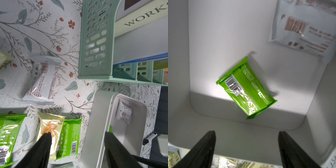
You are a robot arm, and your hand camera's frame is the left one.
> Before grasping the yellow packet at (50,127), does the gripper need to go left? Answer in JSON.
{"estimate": true}
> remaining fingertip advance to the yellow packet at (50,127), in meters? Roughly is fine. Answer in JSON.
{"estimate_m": 0.06}
